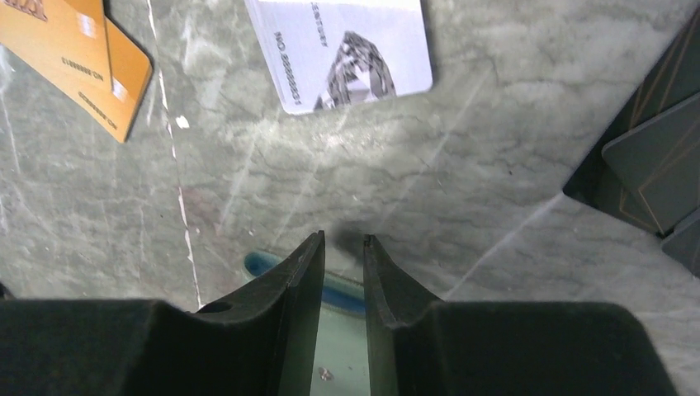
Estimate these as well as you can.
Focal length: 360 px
Query: If things can only be pushed leftward in the camera's view, which of the orange-gold card seen at <52, 29> or the silvery-white card seen at <346, 57> should be pushed to widen the gap between them?
Result: The orange-gold card
Query: In image pixel coordinates, with x growing rightward, does the silvery-white card seen at <346, 57> have a smaller x value than the orange-gold card seen at <52, 29>?
Result: No
